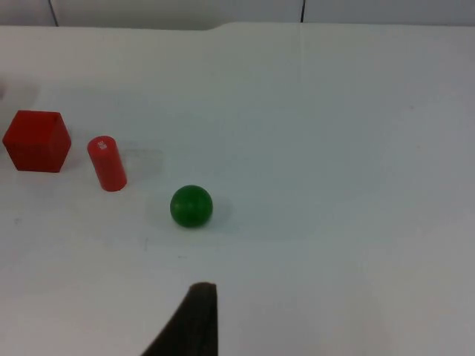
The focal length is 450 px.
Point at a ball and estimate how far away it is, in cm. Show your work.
Pixel: (191, 205)
Edge pixels: (191, 185), (191, 228)
Size in the image = 228 - 185 = 43 px
Real size: about 4.4 cm
Depth = focal length * real size / size in the image = 450 * 4.4 / 43 = 46.0 cm
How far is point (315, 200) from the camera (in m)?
0.496
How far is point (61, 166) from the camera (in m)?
0.524
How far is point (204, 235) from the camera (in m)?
0.466
